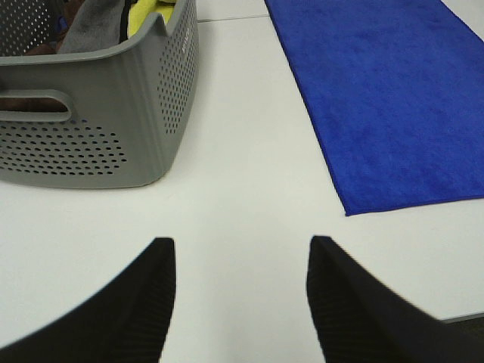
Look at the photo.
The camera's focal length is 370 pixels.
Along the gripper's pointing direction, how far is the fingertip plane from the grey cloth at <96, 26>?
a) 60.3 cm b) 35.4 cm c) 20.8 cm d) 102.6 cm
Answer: b)
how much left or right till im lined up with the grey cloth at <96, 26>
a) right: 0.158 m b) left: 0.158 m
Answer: b)
